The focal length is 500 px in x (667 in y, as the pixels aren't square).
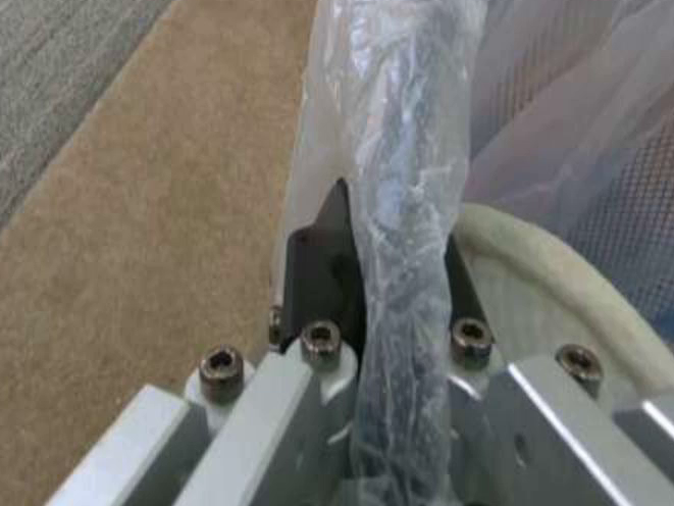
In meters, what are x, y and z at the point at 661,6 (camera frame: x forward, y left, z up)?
(0.177, -0.115, 0.066)

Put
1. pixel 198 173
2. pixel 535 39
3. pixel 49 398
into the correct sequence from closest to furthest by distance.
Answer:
pixel 535 39
pixel 49 398
pixel 198 173

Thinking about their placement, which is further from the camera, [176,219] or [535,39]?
[176,219]

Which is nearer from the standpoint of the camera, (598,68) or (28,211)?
(598,68)

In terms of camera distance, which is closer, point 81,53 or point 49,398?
point 49,398

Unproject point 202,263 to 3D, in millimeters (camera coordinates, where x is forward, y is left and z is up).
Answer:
(472, 129, -7)

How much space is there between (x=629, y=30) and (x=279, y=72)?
0.507 meters

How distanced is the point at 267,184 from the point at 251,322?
136 mm

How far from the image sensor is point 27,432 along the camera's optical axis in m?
0.362

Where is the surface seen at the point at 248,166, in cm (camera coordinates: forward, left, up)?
(54.8, 9.9, 7.2)

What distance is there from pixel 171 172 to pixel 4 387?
21.7 cm

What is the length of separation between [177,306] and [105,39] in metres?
0.306

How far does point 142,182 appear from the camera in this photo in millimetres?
500

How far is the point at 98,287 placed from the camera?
43.2cm

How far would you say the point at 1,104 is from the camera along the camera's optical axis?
0.500 metres

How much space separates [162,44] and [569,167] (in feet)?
1.747

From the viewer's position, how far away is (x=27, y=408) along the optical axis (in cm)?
36.9

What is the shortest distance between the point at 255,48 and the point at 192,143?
16.7 cm

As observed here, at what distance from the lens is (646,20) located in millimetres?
181

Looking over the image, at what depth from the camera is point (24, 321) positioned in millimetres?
400

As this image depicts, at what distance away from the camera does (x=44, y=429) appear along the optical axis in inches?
14.41

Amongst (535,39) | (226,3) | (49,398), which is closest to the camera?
(535,39)

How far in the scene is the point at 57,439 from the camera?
36.6cm
